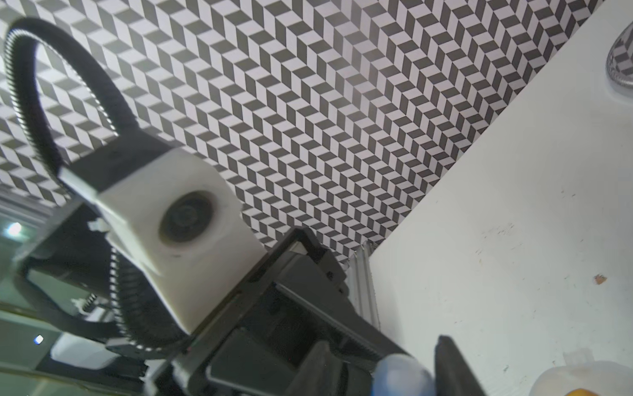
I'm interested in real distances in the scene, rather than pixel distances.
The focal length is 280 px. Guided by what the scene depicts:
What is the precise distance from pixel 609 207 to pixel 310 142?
46.4 centimetres

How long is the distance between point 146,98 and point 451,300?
1.896 ft

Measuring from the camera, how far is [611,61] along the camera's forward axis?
30.5 cm

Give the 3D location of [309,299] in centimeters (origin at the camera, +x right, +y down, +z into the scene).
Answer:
(-0.2, 4.5, 13.8)

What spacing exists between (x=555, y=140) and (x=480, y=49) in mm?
211

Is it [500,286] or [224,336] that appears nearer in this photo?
[224,336]

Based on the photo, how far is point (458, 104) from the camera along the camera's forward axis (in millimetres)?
508

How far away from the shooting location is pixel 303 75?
19.56 inches

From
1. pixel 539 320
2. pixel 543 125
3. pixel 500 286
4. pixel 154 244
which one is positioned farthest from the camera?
pixel 543 125

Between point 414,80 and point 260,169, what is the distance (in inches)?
13.49

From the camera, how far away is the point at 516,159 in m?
0.390

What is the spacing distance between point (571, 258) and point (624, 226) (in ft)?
0.193

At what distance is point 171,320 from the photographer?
158mm

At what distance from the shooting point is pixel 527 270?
31.0cm

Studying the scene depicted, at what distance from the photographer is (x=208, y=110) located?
1.770 feet

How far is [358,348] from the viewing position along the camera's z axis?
0.276 ft

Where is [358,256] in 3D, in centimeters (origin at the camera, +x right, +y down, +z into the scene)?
(10.8, 13.1, 67.8)

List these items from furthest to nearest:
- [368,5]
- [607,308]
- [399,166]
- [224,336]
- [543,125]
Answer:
[399,166], [368,5], [543,125], [607,308], [224,336]

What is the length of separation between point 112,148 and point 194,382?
0.094 metres

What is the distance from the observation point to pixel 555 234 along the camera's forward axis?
0.295 metres

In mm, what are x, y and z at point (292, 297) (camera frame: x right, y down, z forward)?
(-10, 45, 143)

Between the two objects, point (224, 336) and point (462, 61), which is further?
point (462, 61)

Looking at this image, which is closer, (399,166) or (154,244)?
(154,244)
